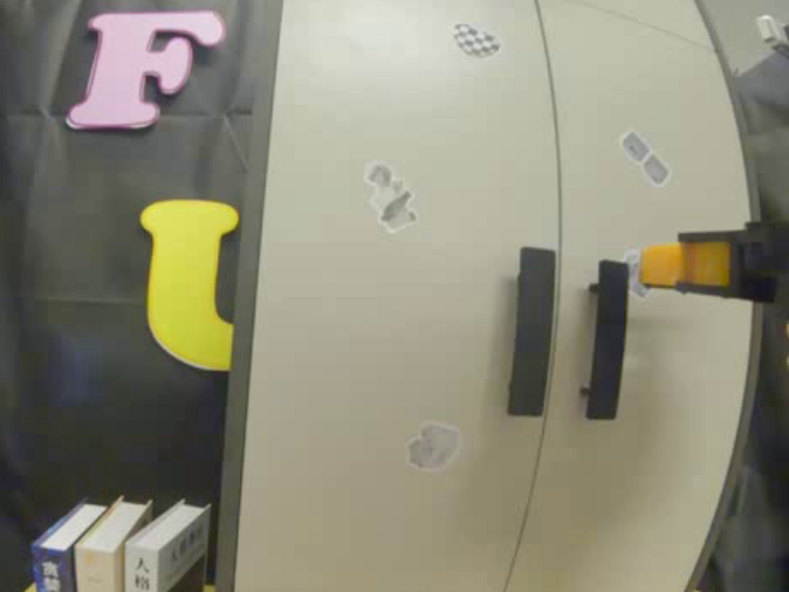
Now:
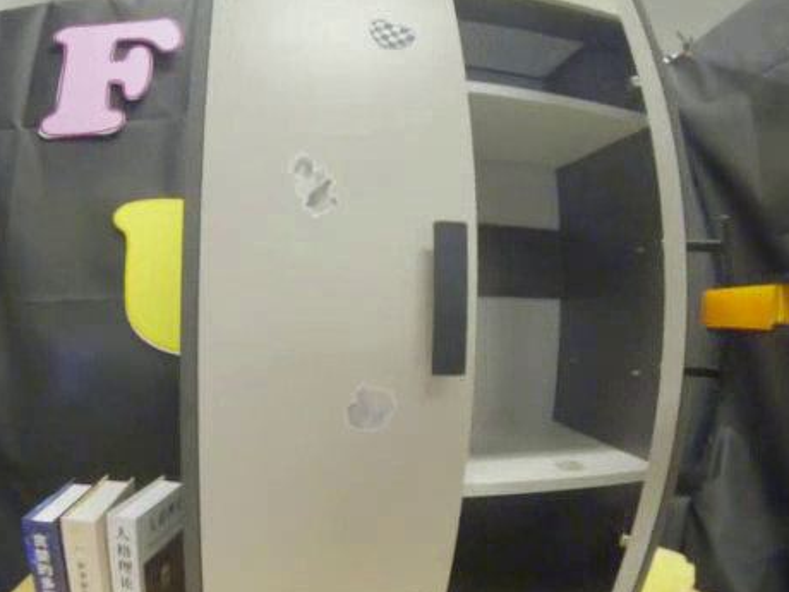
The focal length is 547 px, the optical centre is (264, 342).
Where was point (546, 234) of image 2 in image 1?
hidden
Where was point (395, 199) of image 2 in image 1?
[475, 218]
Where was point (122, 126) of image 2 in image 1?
[155, 120]
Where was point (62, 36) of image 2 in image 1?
[98, 23]
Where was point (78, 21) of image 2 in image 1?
[114, 8]
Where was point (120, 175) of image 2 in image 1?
[150, 173]
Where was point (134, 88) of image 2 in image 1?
[171, 81]
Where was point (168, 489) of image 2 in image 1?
[191, 516]
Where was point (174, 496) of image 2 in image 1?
[197, 524]
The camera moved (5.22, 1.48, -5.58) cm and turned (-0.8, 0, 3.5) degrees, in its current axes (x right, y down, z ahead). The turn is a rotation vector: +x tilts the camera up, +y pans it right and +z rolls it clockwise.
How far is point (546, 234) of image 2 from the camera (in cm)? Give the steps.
In image 1: hidden, so can't triangulate
Estimated depth ~ 76.2 cm
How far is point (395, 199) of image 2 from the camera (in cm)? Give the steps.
In image 1: (475, 218)
Lens distortion: too large to triangulate
Estimated depth ~ 49.6 cm
